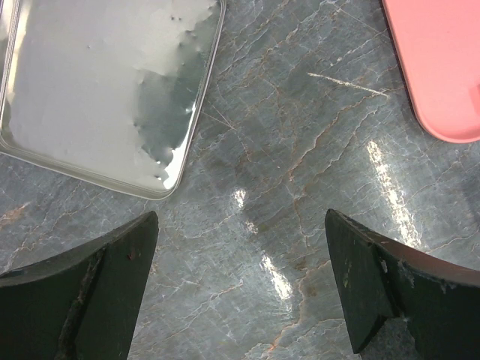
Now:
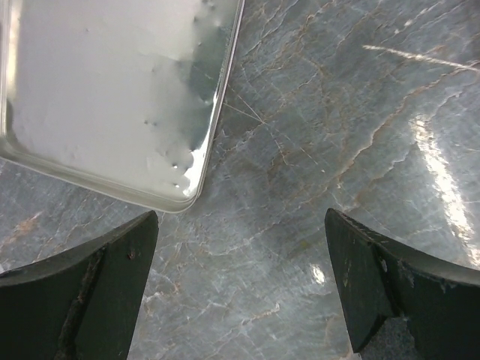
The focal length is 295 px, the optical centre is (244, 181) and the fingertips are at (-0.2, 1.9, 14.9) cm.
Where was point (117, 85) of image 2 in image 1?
[111, 93]
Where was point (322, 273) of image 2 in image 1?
[277, 251]
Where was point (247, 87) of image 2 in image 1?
[220, 99]
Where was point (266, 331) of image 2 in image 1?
[231, 304]
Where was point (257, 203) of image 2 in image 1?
[226, 193]
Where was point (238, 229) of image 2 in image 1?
[209, 215]
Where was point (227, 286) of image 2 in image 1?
[199, 265]
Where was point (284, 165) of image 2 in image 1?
[248, 162]
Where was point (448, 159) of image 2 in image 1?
[369, 159]
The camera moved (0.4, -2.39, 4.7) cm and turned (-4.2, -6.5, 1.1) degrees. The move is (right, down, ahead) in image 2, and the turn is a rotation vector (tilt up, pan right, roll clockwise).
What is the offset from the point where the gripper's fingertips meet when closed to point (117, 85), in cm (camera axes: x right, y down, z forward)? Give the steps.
Match in image 1: (111, 93)
Lens distortion: small
Corrected for the turn = (111, 93) rotated by (4.2, 6.5, -1.1) degrees = (145, 76)
Parallax in x = 145 - 117 = 28 px
Pixels from centre = 145 - 244 = -99 px
Depth = (focal length * move right - pixels from centre * move ahead) / parallax = (295 * 0.4 - (-99) * 4.7) / 28 = (118 - (-465.3)) / 28 = 583.3 / 28 = 20.8 cm
Right of the camera = (x - centre x) * depth / focal length = (117 - 244) * 20.8 / 295 = -9.0 cm
Down from the camera = (y - centre y) * depth / focal length = (85 - 181) * 20.8 / 295 = -6.8 cm
Offset = (right, down, depth) - fingertips = (-9.0, -6.8, 20.8) - (-0.2, 1.9, 14.9) = (-8.8, -8.7, 5.9) cm
Between the fingers? no
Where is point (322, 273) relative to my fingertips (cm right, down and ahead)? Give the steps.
Match in image 1: (277, 251)
Lens distortion: small
Corrected for the turn = (277, 251) rotated by (4.2, 6.5, -1.1) degrees = (312, 229)
Parallax in y = 229 - 273 = -44 px
Pixels from centre = 229 - 181 = 48 px
Depth = (focal length * move down - pixels from centre * move ahead) / parallax = (295 * (-2.39) - 48 * 4.7) / (-44) = (-705.05 - 225.6) / (-44) = -930.65 / (-44) = 21.2 cm
Right of the camera = (x - centre x) * depth / focal length = (322 - 244) * 21.2 / 295 = 5.6 cm
Down from the camera = (y - centre y) * depth / focal length = (273 - 181) * 21.2 / 295 = 6.6 cm
Offset = (right, down, depth) - fingertips = (5.6, 6.6, 21.2) - (-0.2, 1.9, 14.9) = (5.8, 4.7, 6.3) cm
Between the fingers? no
